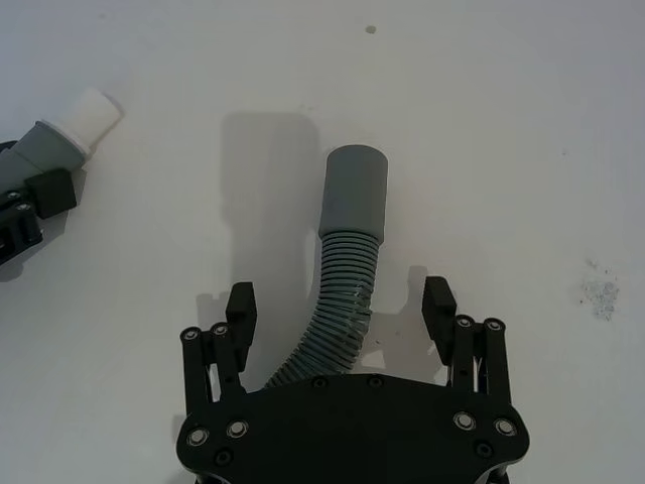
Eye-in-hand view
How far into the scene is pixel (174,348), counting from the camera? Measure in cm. It's 19 centimetres away.
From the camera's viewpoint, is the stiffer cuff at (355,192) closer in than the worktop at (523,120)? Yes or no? yes
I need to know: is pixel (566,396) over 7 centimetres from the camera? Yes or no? yes
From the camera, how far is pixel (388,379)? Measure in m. It's 0.12 metres away.
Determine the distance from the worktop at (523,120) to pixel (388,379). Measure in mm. roughly 166 millimetres
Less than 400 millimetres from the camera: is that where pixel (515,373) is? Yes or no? yes
